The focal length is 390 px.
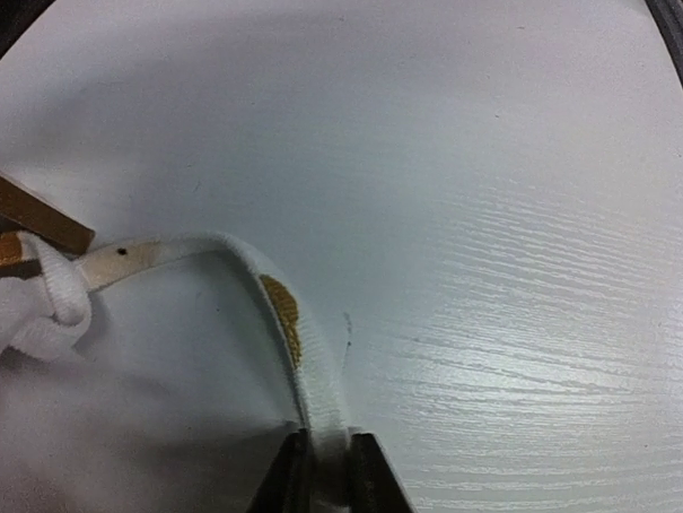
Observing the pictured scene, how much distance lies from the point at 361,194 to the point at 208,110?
0.223ft

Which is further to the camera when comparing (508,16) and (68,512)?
(508,16)

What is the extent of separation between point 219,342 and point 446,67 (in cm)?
12.6

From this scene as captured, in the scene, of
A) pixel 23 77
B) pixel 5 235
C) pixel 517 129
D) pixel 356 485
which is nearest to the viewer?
pixel 356 485

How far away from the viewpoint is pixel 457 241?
0.367ft

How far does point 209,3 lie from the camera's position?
152 millimetres

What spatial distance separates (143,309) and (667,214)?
19.1 centimetres

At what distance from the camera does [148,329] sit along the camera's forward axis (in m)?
0.11

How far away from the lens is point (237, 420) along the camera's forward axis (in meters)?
0.10

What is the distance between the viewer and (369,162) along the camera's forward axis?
0.12m

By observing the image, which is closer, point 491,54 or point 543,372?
point 543,372

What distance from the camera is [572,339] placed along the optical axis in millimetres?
101

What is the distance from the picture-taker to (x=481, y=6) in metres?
0.14

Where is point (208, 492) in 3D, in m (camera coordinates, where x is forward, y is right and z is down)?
(0.095, -0.039, 0.070)

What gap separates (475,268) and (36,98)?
0.22m

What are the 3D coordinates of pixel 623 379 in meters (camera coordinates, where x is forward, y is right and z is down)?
(0.096, 0.091, 0.039)

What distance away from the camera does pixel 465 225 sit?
0.371 feet

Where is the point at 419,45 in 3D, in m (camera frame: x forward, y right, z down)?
(0.135, 0.031, -0.083)

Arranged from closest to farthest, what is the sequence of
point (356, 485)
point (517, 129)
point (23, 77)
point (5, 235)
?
point (356, 485), point (5, 235), point (517, 129), point (23, 77)

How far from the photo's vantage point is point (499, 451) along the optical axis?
0.308ft

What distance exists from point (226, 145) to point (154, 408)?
9.0 cm

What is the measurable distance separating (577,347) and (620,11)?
7.31 inches
